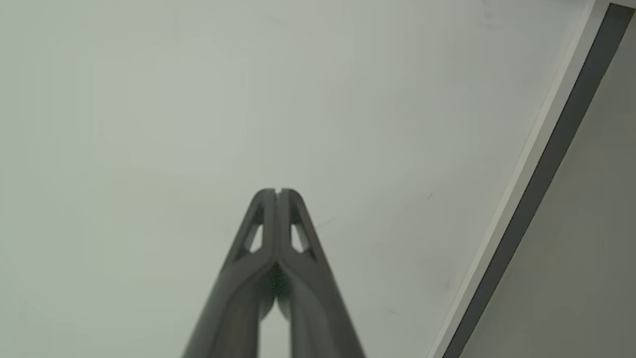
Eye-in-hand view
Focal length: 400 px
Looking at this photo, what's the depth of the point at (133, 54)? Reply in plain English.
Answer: In this image, the depth of the point at (133, 54) is roughly 48.7cm.
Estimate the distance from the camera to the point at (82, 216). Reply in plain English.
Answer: The point at (82, 216) lies at roughly 59.6cm from the camera.
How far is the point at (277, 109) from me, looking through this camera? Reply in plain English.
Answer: The distance between the lens and the point at (277, 109) is 55.5cm.
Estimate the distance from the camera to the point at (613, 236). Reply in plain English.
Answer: The camera is separated from the point at (613, 236) by 57.2cm.
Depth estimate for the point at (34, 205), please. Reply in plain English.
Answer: The distance between the camera and the point at (34, 205) comes out to 57.3cm.
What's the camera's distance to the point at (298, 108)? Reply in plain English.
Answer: From the viewpoint of this photo, the point at (298, 108) is 55.8cm away.
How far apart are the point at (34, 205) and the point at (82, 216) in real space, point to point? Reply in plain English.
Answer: The straight-line distance between the point at (34, 205) and the point at (82, 216) is 7.3cm.
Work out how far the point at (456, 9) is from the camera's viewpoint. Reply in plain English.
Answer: The point at (456, 9) is at a depth of 52.5cm.
